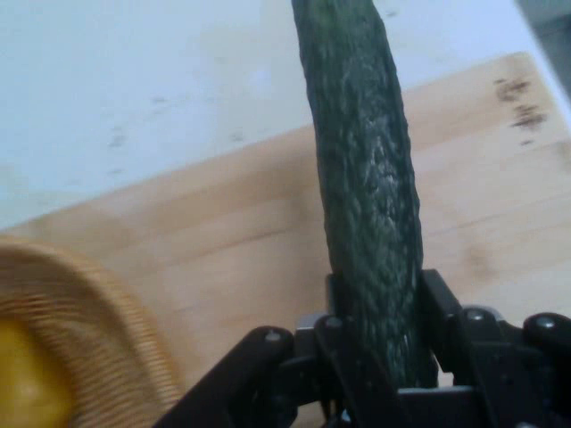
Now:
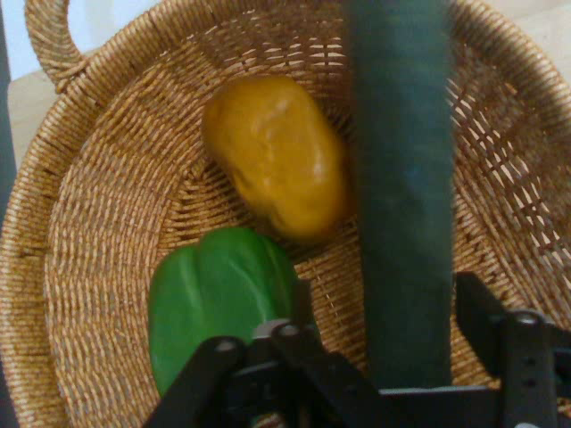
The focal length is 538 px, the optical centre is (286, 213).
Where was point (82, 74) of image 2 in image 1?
out of view
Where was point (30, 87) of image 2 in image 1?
out of view
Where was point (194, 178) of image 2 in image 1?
out of view
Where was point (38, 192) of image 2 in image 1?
out of view
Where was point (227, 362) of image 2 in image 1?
on the gripper
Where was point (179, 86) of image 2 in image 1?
out of view
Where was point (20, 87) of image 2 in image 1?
out of view
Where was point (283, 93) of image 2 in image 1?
out of view
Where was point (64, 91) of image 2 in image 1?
out of view
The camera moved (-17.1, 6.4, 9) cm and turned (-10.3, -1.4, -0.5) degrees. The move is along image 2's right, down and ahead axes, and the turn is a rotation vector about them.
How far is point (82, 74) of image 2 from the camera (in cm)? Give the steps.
Match in image 1: out of view, so can't triangulate
Depth ~ 24.1 cm
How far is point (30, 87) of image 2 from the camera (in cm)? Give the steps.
Match in image 1: out of view, so can't triangulate
Depth ~ 34.7 cm
